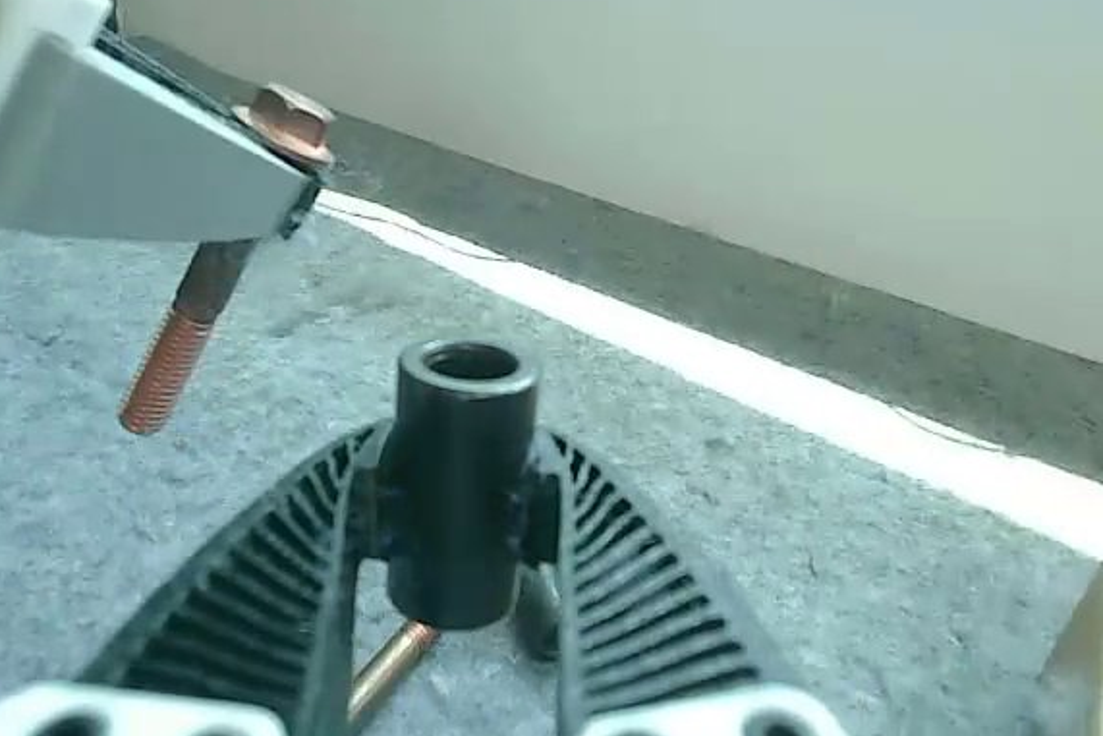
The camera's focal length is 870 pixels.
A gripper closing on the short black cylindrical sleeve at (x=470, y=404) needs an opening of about 1.9 cm.
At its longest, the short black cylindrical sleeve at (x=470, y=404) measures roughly 3.8 cm.
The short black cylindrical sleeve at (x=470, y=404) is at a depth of 10.5 cm.
